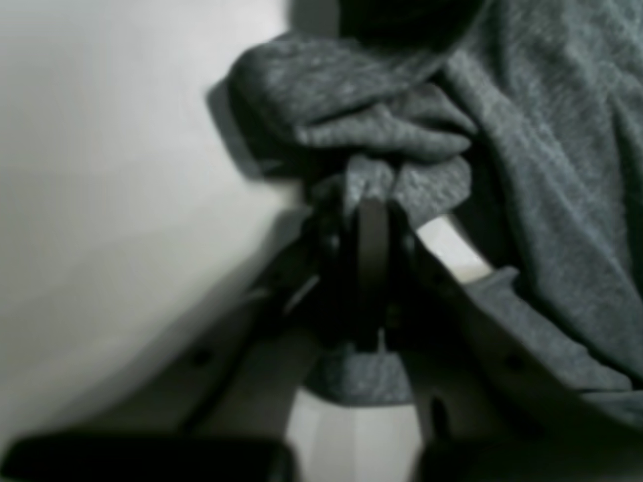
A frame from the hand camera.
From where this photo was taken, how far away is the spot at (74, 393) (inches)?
Its depth is about 3.9 in.
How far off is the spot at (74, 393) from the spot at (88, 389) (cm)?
I'd say 0.3 cm.
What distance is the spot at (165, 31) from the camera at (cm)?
About 10.4 cm.
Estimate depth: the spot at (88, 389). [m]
The spot at (88, 389) sits about 0.100 m away.
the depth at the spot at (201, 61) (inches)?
It's 4.3 in away.
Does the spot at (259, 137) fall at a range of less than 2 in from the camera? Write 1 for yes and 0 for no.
0
